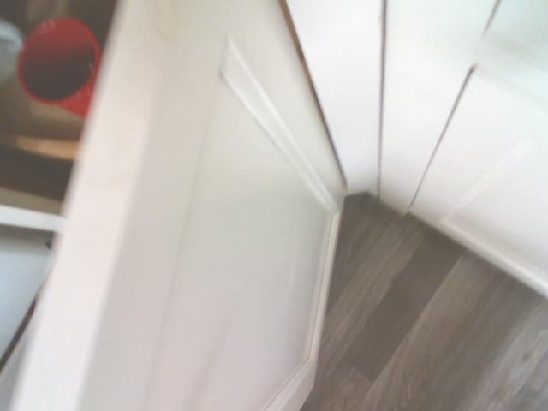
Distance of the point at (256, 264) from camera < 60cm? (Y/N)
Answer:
Y.
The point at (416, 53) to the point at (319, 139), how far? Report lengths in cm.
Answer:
That's roughly 18.0cm.
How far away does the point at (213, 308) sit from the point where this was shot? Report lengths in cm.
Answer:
Close to 28.0cm.
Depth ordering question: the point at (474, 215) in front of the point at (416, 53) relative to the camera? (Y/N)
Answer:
N.
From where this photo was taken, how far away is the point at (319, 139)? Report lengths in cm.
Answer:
The depth is 49.5cm.
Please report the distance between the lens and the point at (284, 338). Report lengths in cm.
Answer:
Close to 53.9cm.
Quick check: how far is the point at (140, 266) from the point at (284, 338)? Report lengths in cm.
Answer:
approx 39.0cm
